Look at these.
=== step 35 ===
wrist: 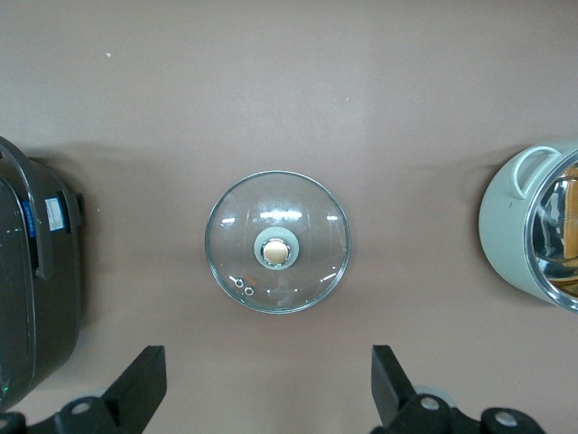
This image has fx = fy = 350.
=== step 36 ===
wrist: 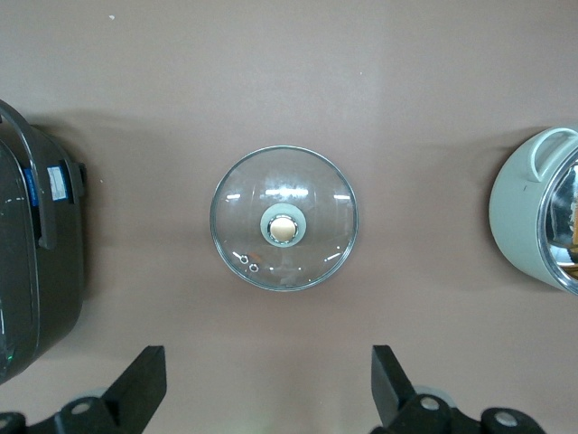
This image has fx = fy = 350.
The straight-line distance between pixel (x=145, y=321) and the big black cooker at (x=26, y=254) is 9.3 in.
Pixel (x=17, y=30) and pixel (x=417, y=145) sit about 24.6 in from each other.
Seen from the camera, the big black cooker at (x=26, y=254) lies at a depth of 16.6 in.
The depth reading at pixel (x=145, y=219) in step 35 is 22.6 in.
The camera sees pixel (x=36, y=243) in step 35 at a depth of 17.4 in.
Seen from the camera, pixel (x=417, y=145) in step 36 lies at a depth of 21.6 in.
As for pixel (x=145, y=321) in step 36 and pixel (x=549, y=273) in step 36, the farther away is pixel (x=145, y=321) in step 36.
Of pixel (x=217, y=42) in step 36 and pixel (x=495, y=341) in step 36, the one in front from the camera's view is pixel (x=217, y=42) in step 36.
